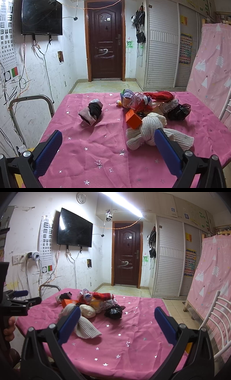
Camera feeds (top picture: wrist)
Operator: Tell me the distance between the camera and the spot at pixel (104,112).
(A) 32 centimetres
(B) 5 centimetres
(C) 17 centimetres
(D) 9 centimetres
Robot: A
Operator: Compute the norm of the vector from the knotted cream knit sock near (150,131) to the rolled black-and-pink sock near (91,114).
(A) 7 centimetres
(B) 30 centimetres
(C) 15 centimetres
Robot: C
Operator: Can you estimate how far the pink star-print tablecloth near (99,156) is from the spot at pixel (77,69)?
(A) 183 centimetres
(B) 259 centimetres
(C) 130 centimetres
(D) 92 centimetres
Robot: B
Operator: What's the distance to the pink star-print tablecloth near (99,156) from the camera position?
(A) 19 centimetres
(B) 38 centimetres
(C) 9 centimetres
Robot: A
